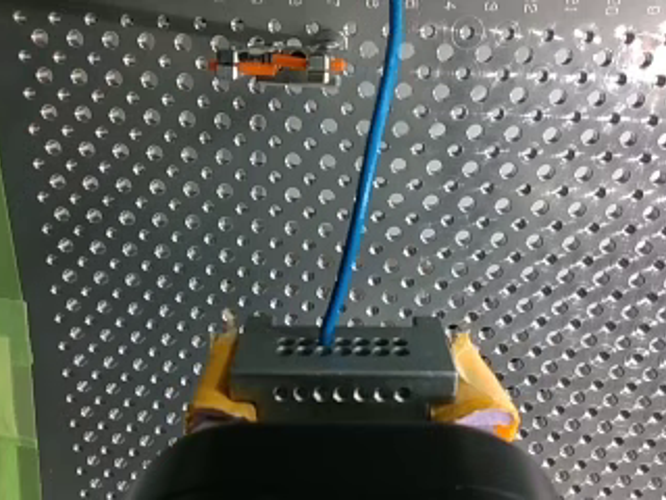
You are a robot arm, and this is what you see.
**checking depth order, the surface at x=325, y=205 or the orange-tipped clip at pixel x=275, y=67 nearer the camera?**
The orange-tipped clip at pixel x=275, y=67 is the nearer one.

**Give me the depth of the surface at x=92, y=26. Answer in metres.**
The surface at x=92, y=26 sits about 0.341 m away.

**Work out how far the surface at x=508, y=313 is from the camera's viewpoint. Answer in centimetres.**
It's roughly 37.6 cm from the lens.

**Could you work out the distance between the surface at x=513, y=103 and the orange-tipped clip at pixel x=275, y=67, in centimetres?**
Roughly 18.9 cm.

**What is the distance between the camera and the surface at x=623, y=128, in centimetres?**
33.5 cm or so.

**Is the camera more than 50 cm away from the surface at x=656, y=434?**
no

